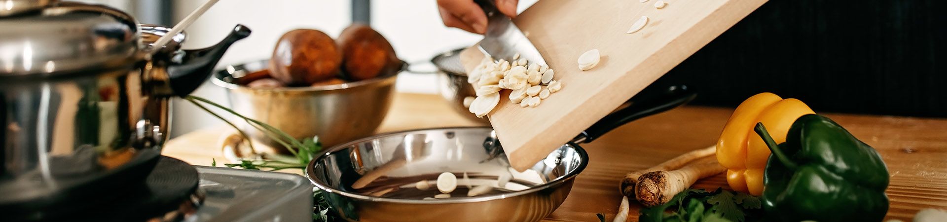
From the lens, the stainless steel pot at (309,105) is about 112.3 cm away.
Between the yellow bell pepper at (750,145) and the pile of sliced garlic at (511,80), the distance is 22.6 cm.
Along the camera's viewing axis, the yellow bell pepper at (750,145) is 92.0 cm out.
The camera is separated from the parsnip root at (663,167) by 98.7 cm.
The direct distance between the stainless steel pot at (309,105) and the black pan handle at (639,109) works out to 36.1 cm.
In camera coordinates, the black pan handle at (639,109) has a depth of 102.8 cm.
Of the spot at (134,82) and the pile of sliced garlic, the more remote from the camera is the pile of sliced garlic.
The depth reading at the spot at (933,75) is 134.5 cm.
